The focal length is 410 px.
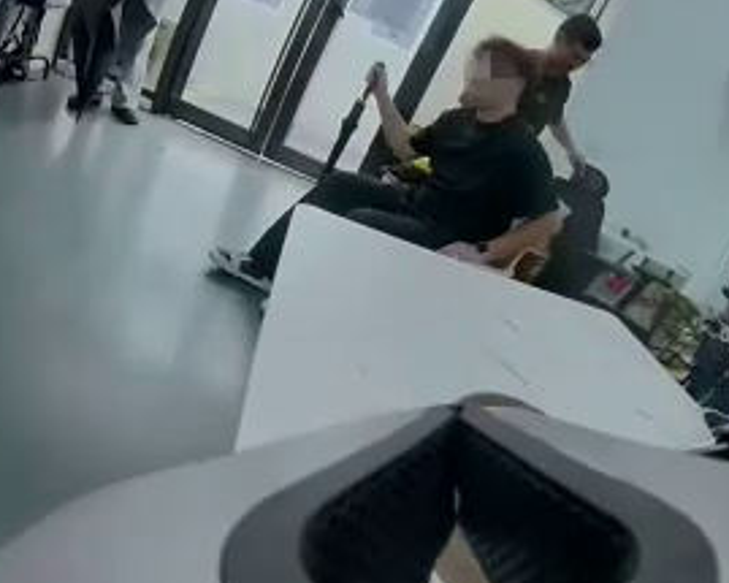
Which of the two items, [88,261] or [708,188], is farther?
[708,188]

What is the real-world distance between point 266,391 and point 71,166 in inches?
82.01

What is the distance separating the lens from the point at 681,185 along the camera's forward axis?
253.3 centimetres

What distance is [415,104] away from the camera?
260.5 centimetres

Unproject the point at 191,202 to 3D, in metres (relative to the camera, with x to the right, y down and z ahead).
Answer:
(-0.902, -0.431, 2.057)

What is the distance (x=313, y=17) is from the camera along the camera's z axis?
2.335 meters

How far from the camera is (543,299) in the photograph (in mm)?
705

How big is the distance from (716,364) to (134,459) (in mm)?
3066

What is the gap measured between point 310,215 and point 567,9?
2.878m

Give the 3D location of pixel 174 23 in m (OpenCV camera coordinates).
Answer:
(-1.383, -1.739, 2.369)

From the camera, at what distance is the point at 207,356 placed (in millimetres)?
1391

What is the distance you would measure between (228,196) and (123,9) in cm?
121.5

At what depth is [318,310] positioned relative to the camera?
17.10 inches

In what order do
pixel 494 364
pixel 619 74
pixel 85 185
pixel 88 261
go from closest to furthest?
1. pixel 494 364
2. pixel 88 261
3. pixel 85 185
4. pixel 619 74

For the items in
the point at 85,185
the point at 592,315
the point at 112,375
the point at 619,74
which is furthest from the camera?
the point at 619,74

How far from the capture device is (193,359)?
4.449 ft

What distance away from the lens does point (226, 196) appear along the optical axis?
225.0 cm

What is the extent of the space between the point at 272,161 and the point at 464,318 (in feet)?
8.709

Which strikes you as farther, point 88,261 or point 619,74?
point 619,74

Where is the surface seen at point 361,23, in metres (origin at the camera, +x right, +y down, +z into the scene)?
(-0.082, -1.768, 2.367)

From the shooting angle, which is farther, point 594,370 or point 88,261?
point 88,261

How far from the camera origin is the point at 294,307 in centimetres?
42.1

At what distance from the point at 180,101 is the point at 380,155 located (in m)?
1.505
